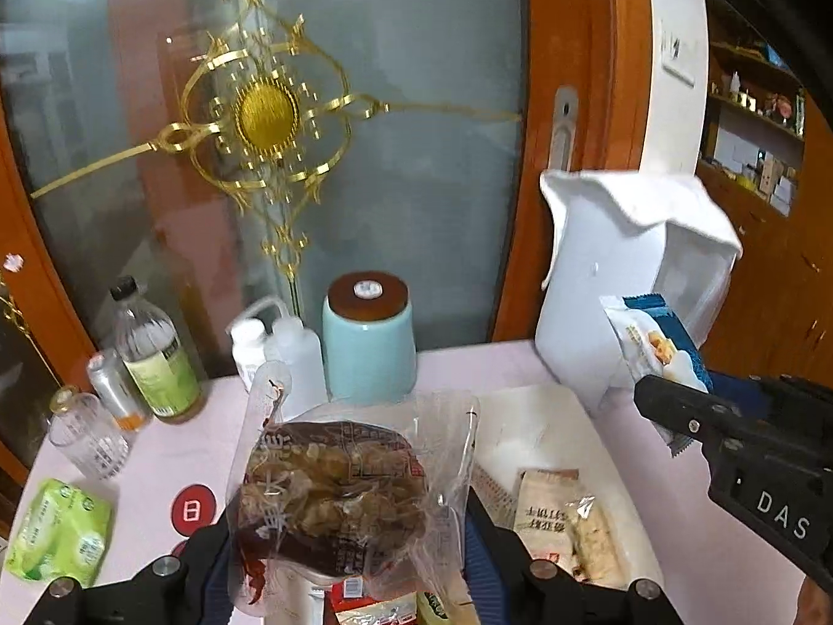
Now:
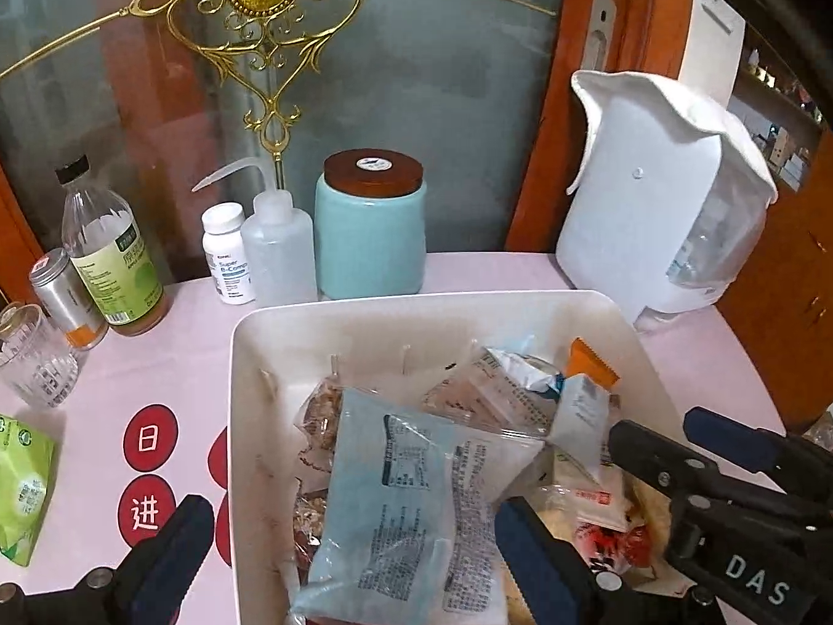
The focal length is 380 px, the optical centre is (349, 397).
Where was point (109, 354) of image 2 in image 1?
[155, 439]
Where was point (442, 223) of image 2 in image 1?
[436, 320]
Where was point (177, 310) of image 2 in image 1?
[212, 404]
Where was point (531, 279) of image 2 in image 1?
[510, 368]
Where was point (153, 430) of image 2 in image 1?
[196, 505]
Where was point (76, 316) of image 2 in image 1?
[126, 406]
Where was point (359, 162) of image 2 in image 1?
[356, 288]
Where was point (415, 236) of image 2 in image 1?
[404, 349]
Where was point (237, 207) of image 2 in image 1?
[259, 325]
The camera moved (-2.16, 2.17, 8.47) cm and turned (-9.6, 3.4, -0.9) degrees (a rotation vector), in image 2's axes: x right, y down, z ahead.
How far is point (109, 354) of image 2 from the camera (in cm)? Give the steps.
Same point in image 1: (155, 439)
Lens distortion: too large to triangulate
Estimated depth ~ 34.2 cm
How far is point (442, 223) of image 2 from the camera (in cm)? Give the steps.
Same point in image 1: (436, 320)
Lens distortion: too large to triangulate
Estimated depth ~ 44.4 cm
